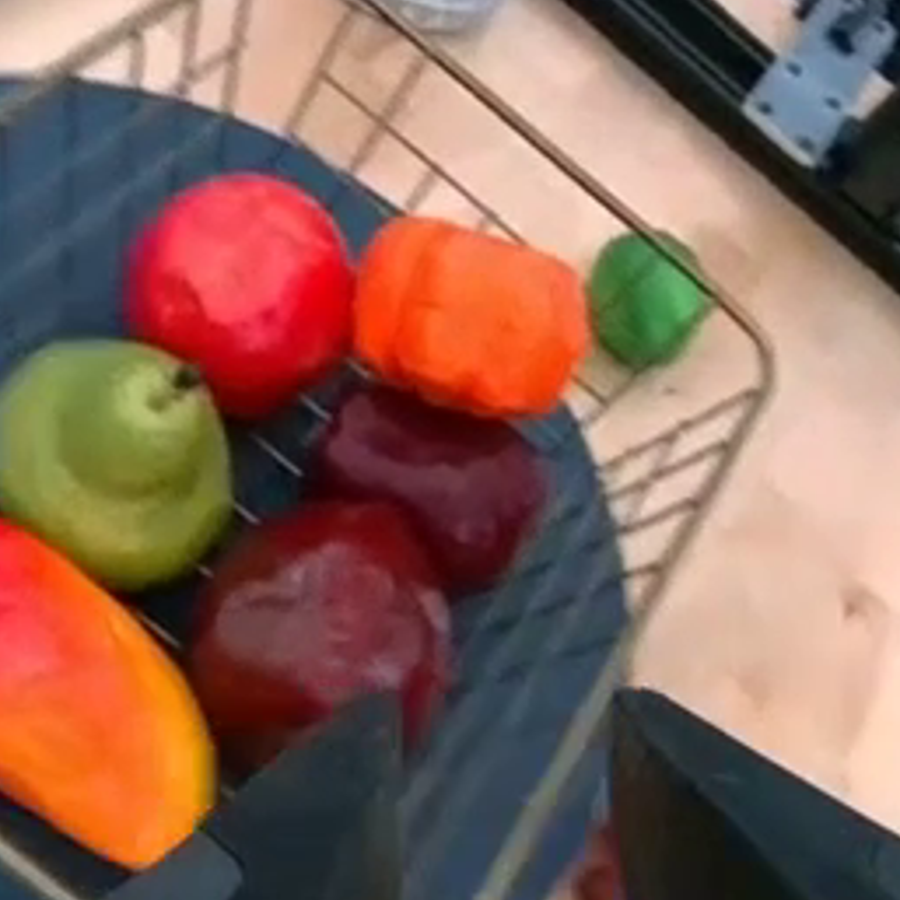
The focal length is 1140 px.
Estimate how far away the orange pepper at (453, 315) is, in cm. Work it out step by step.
Actual size ≈ 7.6 cm
Opposite edges: (358, 284), (584, 359)
Apparent size = √((584 - 358)² + (359 - 284)²) = 238 px
Depth = focal length × actual size / apparent size = 1140 × 7.6 / 238 = 36.4 cm
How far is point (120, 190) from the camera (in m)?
0.446
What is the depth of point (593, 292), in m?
0.521
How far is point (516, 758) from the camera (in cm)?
41.6
